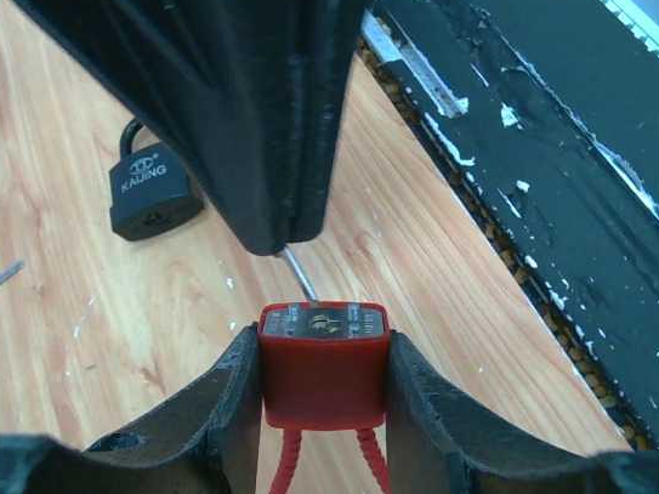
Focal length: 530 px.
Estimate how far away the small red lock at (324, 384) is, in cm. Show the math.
True size ≈ 3.4 cm
Opposite edges: (324, 302), (324, 430)
Size in the image = 430 − 302 = 128 px
Distance from the camera = focal length × true size / size in the image = 530 × 3.4 / 128 = 14.1 cm
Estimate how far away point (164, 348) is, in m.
0.312
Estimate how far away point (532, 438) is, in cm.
7.9
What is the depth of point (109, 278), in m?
0.339
